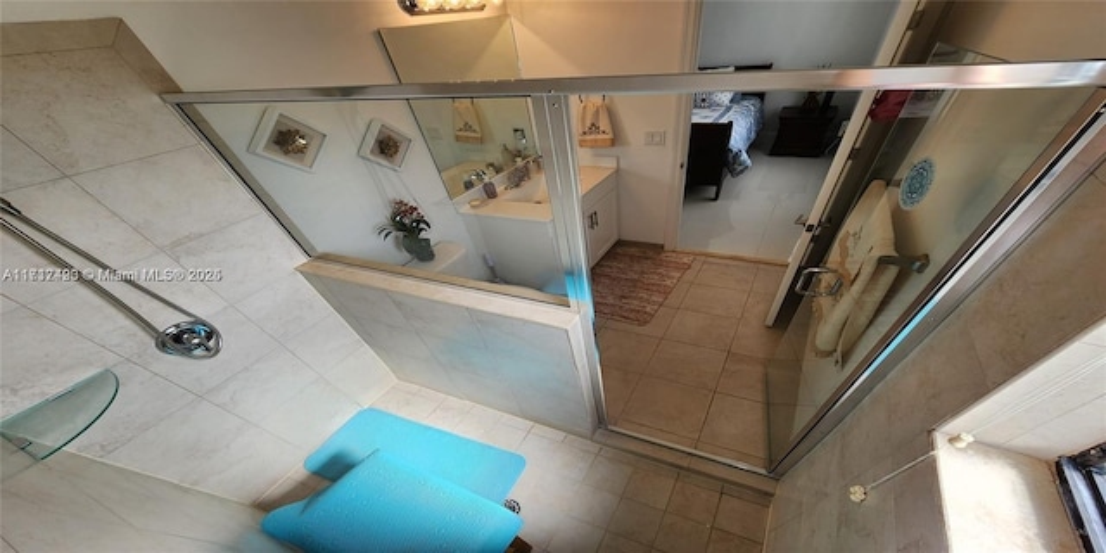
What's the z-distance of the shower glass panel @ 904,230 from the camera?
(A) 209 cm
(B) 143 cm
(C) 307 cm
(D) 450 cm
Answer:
(B) 143 cm
